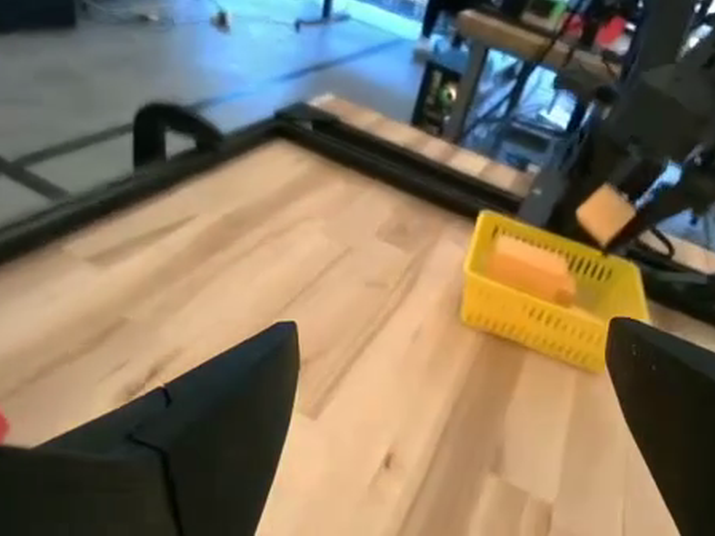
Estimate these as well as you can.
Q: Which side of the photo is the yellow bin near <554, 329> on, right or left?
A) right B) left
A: A) right
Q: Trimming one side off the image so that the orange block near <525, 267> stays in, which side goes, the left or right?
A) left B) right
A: A) left
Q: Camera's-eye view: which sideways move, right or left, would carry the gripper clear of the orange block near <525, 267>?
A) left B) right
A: A) left
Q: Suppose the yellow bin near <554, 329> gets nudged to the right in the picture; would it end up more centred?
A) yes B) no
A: B) no
